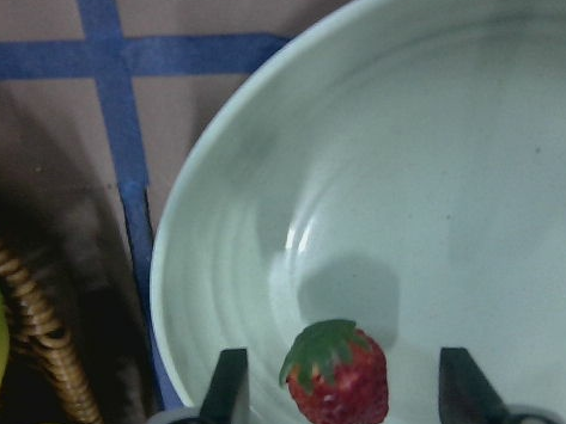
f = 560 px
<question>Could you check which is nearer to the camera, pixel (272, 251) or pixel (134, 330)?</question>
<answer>In the comparison between pixel (272, 251) and pixel (134, 330), the closer to the camera is pixel (272, 251).</answer>
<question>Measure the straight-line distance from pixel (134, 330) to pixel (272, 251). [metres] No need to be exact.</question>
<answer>The distance of pixel (134, 330) from pixel (272, 251) is about 0.07 m.</answer>
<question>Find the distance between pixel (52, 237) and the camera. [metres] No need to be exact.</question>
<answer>Pixel (52, 237) appears at a camera distance of 0.18 m.</answer>
